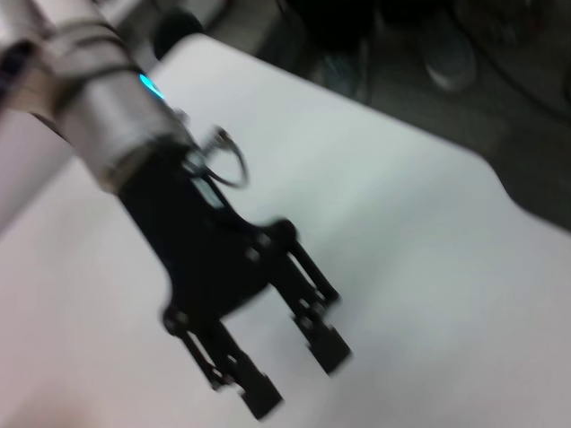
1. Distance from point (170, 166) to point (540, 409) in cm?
24.4 cm
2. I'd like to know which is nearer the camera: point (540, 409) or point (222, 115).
Point (540, 409)
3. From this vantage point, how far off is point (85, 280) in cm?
51.9 cm
